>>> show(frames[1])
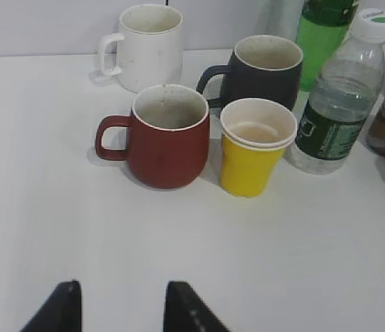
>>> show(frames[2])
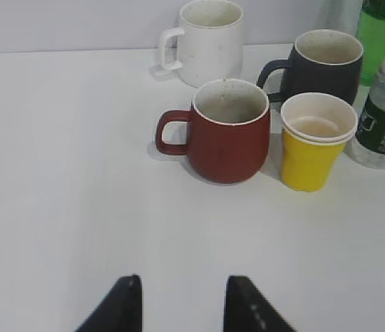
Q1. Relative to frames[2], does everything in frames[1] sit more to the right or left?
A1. left

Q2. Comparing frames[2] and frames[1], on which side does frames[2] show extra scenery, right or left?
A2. left

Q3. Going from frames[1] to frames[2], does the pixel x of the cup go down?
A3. no

